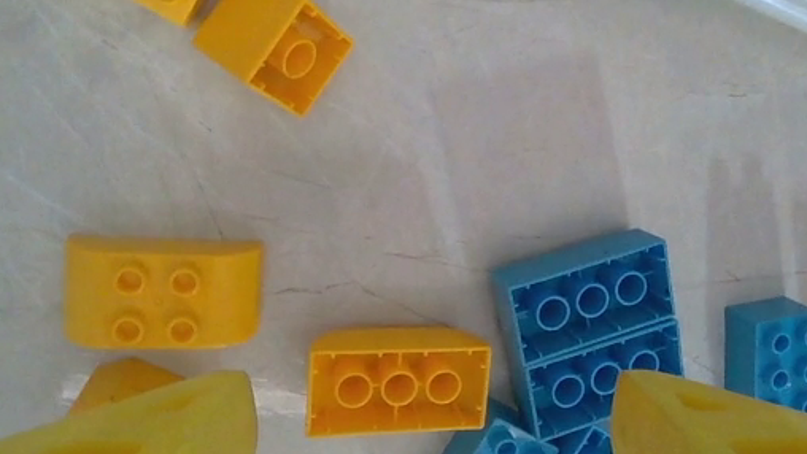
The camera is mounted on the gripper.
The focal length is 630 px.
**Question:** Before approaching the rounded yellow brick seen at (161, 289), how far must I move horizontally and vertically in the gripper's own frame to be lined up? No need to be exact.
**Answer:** Left by 3 inches and down by 2 inches

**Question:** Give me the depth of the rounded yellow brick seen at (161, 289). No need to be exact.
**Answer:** ~8 inches

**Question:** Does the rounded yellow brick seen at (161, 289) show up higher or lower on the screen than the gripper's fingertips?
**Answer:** Higher

